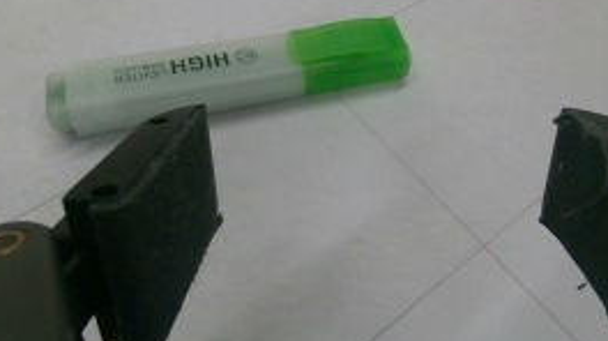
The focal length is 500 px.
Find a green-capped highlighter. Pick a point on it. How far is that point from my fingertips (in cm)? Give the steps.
Where the fingertips would meet: pixel (369, 165), depth ≈ 10.8 cm
Green-capped highlighter: pixel (109, 93), depth ≈ 15.6 cm
Ahead = object depth − fingertip depth = 15.6 − 10.8 = 4.8 cm
Right of the fingertips ≈ -7.9 cm
Down from the fingertips ≈ -2.5 cm
Total distance = √(ahead² + right² + down²) = √(4.8² + (-7.9)² + (-2.5)²) = 9.6 cm
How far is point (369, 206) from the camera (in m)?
0.159
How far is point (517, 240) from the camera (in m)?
0.156
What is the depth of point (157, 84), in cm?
16.0
